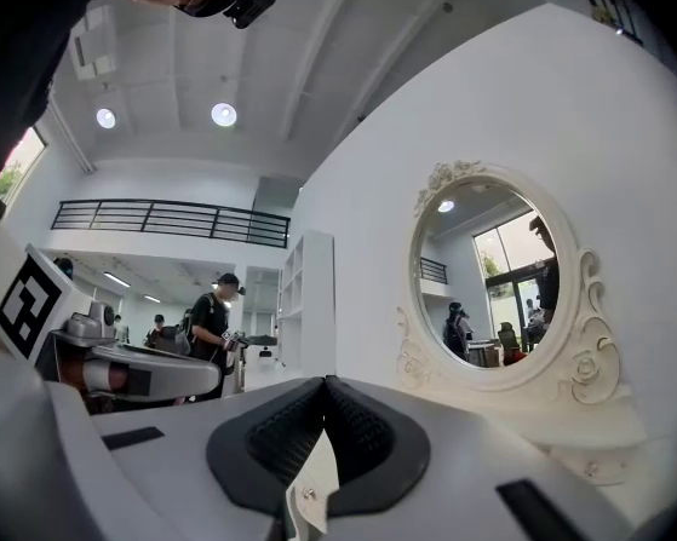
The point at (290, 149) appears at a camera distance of 164.8 inches.
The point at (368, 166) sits 43.8 inches from the camera.
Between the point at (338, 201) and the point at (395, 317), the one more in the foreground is the point at (395, 317).
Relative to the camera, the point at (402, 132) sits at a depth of 32.8 inches.
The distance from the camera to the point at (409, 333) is 24.0 inches.
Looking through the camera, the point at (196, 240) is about 112.6 inches away.
